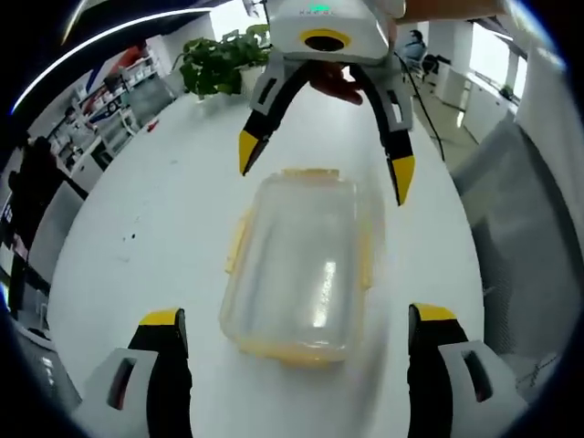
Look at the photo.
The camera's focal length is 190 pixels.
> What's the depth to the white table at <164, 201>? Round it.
32 centimetres
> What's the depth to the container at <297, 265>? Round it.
23 centimetres
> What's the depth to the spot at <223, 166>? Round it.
35 centimetres
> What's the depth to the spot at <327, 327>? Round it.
18 centimetres
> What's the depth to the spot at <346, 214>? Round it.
26 centimetres
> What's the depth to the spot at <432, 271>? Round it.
19 centimetres
